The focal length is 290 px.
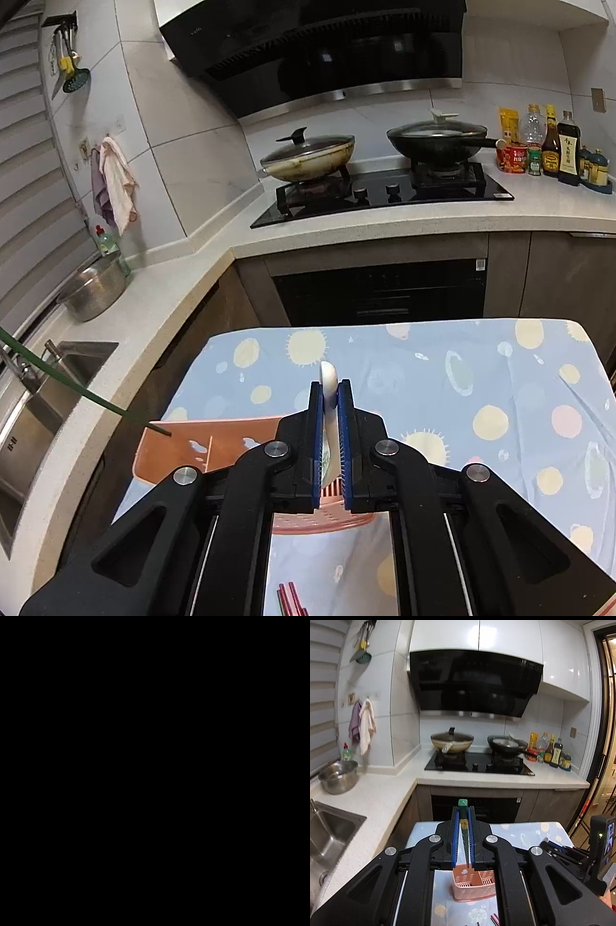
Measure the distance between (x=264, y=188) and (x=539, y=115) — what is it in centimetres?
121.3

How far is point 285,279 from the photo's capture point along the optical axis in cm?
83.3

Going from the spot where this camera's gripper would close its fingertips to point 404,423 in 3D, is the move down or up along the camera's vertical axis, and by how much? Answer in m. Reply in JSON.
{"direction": "down", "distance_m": 0.095}

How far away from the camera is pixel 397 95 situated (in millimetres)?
870

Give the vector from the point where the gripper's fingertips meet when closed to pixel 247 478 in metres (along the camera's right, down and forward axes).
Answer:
(-0.027, 0.002, -0.062)

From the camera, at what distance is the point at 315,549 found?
0.223 metres

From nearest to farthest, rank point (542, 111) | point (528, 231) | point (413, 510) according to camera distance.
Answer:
point (413, 510) → point (528, 231) → point (542, 111)

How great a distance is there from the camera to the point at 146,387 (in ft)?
1.630

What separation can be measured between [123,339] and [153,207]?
1.410 feet

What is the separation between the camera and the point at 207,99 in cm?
85.1

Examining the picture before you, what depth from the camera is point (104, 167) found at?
650mm

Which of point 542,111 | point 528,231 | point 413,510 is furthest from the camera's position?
point 542,111

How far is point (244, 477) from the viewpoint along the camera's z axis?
0.214 feet

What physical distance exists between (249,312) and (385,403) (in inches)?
24.45

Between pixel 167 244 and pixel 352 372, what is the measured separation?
0.738 metres

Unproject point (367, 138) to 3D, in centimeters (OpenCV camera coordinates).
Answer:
(22.5, -68.0, 101.9)

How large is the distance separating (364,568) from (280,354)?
32.6 centimetres

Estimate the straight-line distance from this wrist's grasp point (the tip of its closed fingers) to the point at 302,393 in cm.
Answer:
27.8

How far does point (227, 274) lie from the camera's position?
2.575 ft

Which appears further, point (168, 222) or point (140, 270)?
point (140, 270)

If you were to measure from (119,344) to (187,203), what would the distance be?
0.477m

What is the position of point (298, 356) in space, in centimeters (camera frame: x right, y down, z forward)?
(-1.6, 7.2, 44.1)

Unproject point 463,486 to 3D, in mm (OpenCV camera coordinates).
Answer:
(39, 46, 58)

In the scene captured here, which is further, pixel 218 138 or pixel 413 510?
pixel 218 138

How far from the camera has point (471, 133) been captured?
2.000 ft

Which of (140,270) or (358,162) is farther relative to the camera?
(358,162)

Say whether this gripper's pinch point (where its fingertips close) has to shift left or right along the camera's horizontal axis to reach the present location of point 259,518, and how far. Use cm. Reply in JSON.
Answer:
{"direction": "left", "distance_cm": 2.2}
